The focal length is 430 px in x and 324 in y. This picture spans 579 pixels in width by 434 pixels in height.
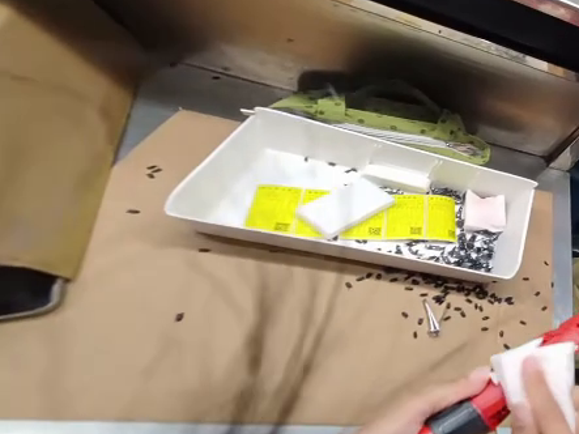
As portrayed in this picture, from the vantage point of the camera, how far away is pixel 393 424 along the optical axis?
27.8cm

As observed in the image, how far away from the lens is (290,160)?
690mm

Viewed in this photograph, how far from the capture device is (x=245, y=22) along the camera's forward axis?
670 mm

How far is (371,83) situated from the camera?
26.27 inches

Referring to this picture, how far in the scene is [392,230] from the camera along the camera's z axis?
1.987 feet

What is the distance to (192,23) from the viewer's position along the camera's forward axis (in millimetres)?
715

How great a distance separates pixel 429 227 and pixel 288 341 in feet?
0.734

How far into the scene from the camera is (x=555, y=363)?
25.8 cm

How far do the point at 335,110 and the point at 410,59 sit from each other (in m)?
0.156

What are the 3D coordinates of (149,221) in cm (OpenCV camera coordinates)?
(-13.3, 0.3, 64.1)

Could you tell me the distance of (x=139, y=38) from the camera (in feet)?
2.588

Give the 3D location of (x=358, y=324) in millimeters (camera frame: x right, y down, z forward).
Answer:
(69, 163, 551)

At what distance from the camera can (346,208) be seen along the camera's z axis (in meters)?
0.624

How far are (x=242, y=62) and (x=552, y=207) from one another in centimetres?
55.4

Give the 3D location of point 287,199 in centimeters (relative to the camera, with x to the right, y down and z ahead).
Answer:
(-0.6, -2.9, 64.8)
